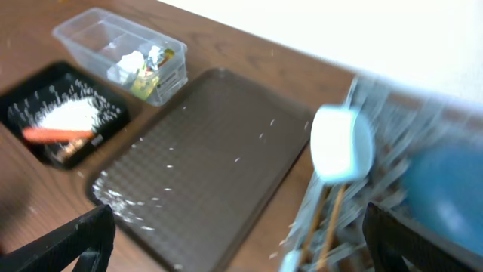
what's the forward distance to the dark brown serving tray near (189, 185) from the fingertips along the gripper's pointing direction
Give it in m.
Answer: 0.296
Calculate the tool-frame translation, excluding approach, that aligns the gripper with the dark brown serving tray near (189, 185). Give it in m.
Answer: 0.094 left and 0.199 down
